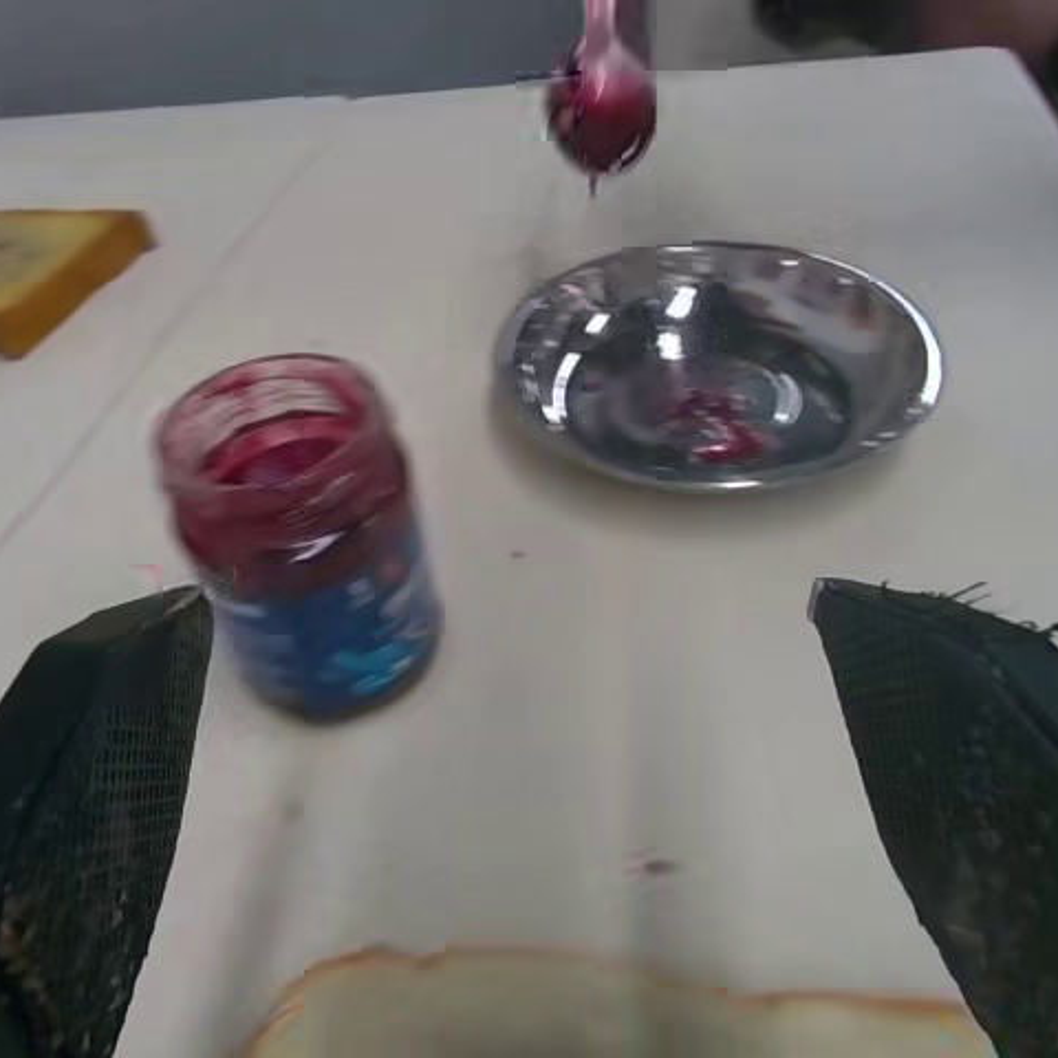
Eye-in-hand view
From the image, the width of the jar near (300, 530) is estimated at 0.051 m.
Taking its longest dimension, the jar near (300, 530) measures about 0.092 m.
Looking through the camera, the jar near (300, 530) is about 0.183 m away.
